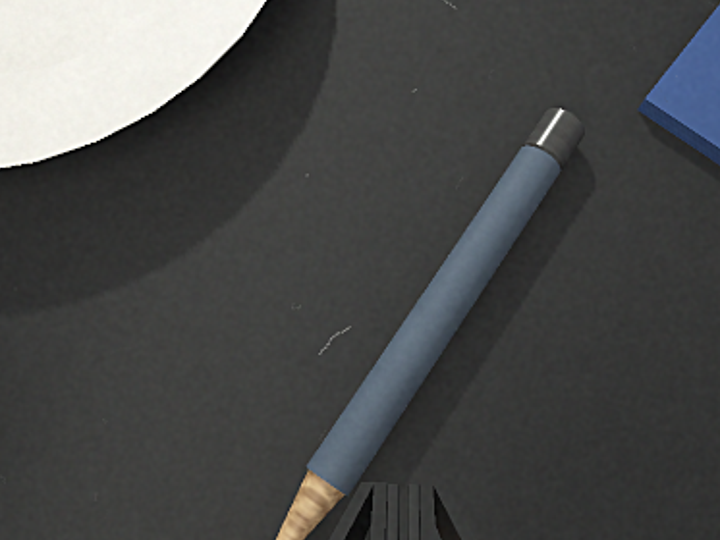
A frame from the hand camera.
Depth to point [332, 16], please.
0.228 m
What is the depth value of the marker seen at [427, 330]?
0.189 m
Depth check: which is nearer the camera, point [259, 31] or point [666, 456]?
point [666, 456]
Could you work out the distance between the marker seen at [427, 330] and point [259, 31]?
0.104 m
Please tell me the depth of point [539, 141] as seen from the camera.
0.202 m
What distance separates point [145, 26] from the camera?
0.221 m
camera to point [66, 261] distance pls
0.210 m
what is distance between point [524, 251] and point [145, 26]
0.125 m
